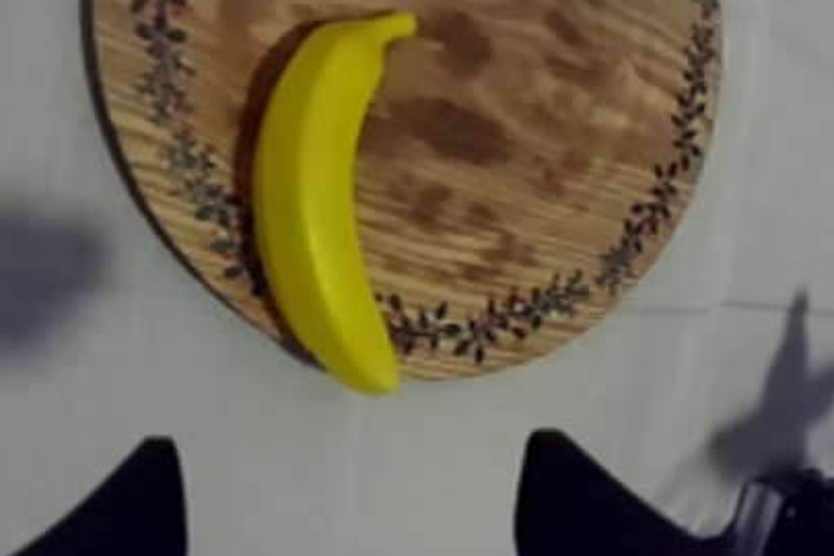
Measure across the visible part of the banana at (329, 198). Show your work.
Real size ≈ 13.7 cm
Opposite edges: (322, 365), (338, 22)
Apparent size = √((338 - 322)² + (365 - 22)²) = 343 px
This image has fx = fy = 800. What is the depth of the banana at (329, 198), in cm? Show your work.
Depth = focal length × real size / apparent size = 800 × 13.7 / 343 = 32.0 cm
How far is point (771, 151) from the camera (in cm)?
45.2
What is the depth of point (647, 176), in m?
0.394
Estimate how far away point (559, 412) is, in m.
0.408
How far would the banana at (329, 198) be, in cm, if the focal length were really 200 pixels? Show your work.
Depth = focal length × real size / apparent size = 200 × 13.7 / 343 = 8.0 cm
